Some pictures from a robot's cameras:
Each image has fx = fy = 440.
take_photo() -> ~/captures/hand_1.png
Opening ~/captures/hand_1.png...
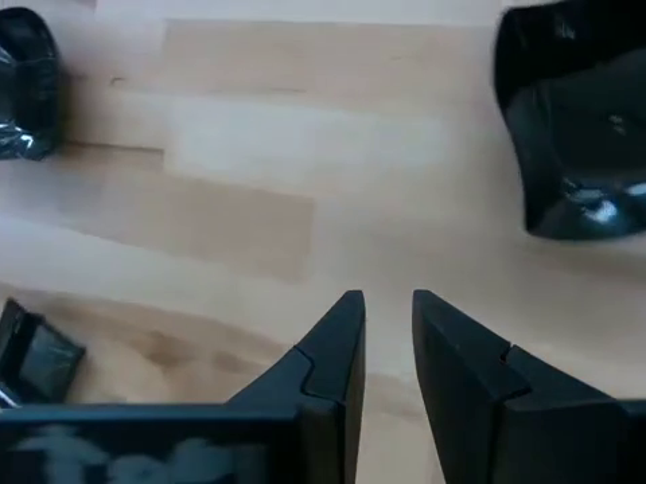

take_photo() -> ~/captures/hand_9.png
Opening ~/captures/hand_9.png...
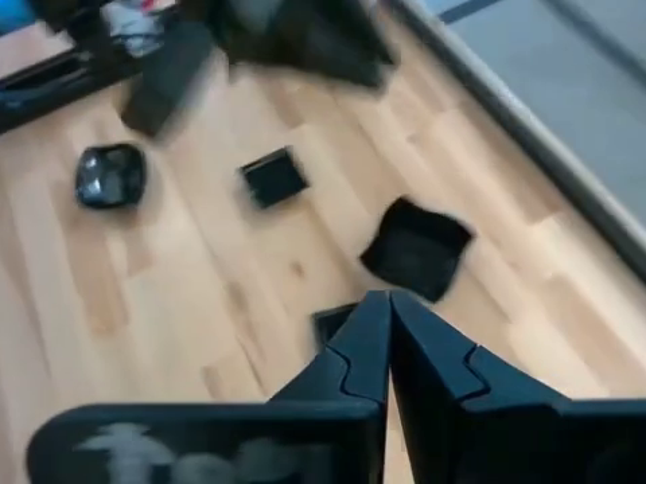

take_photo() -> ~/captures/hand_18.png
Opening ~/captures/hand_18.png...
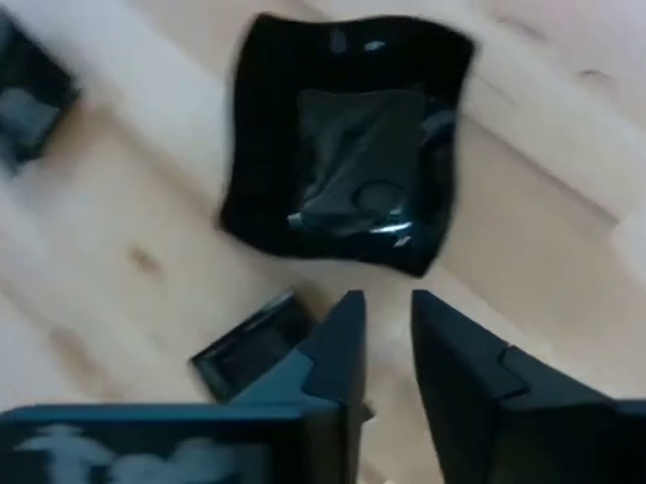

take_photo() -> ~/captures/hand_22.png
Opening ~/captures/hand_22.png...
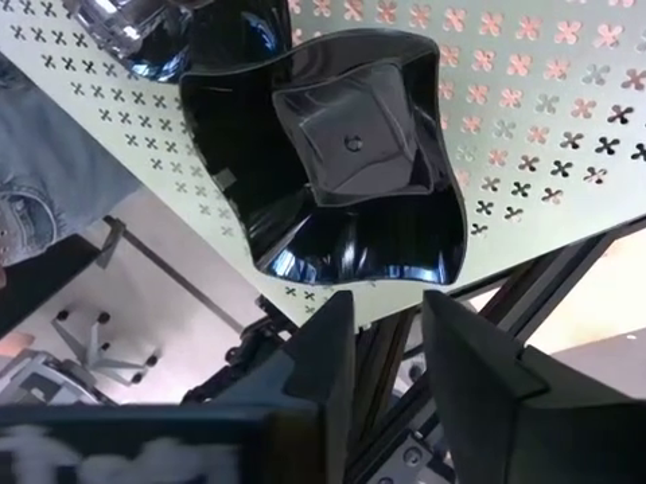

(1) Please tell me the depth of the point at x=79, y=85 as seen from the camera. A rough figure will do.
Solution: 21cm
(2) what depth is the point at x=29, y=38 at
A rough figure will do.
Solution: 21cm
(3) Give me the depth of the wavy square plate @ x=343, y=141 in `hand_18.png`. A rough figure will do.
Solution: 19cm
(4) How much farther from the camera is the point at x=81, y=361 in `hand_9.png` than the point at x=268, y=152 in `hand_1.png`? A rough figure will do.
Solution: 22cm
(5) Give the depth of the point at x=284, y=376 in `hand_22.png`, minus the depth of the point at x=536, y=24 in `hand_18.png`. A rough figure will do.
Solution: -10cm
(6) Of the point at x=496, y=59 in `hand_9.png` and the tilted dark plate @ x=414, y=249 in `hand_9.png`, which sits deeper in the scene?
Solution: the point at x=496, y=59 in `hand_9.png`
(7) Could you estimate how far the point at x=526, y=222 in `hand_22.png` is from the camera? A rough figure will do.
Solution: 17cm
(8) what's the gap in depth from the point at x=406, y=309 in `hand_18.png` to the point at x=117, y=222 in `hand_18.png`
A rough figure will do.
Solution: 4cm
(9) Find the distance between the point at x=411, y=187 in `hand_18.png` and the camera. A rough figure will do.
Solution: 18cm
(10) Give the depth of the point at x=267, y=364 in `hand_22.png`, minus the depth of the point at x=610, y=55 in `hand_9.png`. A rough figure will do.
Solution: -146cm
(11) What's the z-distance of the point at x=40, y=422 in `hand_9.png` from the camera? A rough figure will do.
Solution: 43cm
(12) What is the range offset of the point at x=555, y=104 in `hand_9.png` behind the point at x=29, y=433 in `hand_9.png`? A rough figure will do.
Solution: 104cm
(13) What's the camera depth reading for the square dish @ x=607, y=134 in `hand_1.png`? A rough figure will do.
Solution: 15cm
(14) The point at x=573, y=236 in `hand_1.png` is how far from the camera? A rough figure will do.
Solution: 14cm
